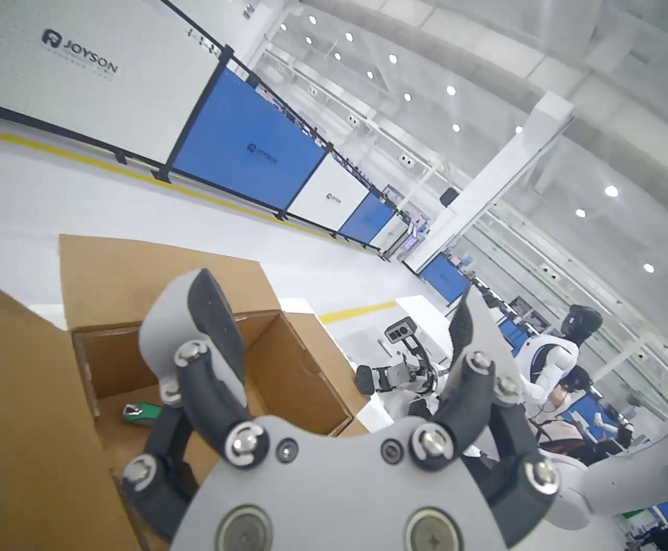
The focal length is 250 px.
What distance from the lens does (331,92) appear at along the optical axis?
6.314 m

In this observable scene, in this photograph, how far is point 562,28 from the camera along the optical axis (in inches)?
125.52

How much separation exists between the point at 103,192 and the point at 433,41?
6.042m

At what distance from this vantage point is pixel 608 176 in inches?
158.93

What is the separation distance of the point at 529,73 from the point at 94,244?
19.944 ft

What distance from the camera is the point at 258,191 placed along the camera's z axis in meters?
2.847

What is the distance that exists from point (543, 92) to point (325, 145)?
160.75 inches

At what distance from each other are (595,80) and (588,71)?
19.1 cm

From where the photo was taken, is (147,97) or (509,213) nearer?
(147,97)

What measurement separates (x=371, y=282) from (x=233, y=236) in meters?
2.461

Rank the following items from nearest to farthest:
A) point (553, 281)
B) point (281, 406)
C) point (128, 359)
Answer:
1. point (128, 359)
2. point (281, 406)
3. point (553, 281)

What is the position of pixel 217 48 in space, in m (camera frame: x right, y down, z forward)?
(-0.894, -1.655, 1.701)

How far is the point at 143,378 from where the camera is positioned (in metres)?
0.347

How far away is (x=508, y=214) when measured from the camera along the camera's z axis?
6.130m

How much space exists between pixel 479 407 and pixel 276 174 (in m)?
3.108

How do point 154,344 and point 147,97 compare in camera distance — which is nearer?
point 154,344

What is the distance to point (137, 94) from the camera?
5.260 feet

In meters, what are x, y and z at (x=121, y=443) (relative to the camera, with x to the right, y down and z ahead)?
(-0.282, 0.216, 0.298)

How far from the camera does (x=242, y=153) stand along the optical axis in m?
2.400

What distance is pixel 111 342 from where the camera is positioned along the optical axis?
261 millimetres

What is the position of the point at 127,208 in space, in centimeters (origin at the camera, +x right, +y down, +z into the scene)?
(-142.0, -44.5, 159.3)

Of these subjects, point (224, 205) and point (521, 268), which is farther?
point (521, 268)

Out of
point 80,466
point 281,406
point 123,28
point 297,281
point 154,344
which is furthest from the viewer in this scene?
point 297,281
